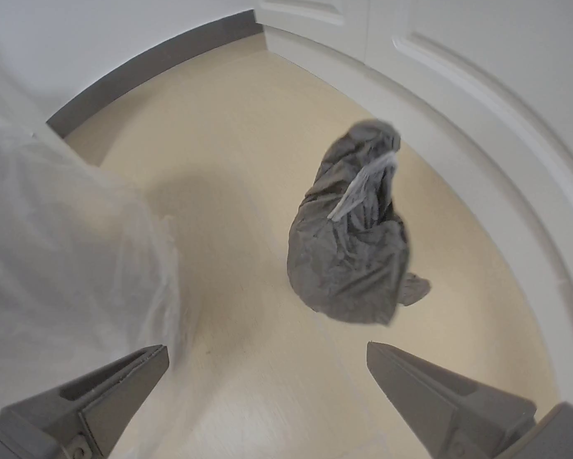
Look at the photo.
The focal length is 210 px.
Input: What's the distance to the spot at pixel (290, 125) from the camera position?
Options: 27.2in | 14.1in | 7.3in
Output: 14.1in
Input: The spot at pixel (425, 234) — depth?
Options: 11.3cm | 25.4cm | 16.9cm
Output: 25.4cm
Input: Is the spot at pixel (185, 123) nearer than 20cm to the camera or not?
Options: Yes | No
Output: No
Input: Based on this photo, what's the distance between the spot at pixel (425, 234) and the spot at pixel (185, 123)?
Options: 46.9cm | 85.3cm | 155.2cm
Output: 46.9cm
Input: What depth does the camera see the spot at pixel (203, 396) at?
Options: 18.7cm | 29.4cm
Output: 18.7cm
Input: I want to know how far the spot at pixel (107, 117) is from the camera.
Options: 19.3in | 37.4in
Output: 19.3in
